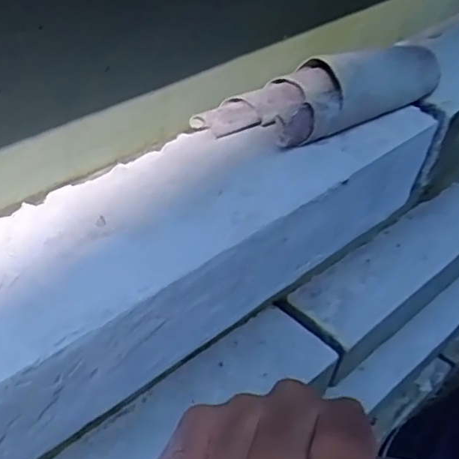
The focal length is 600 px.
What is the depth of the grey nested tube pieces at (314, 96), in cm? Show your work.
Edge pixels: (213, 136), (433, 52)
Actual size ~ 15.0 cm
Size in the image = sqrt((433 - 213)**2 + (136 - 52)**2) = 235 px
Depth = focal length * actual size / size in the image = 600 * 15.0 / 235 = 38.3 cm
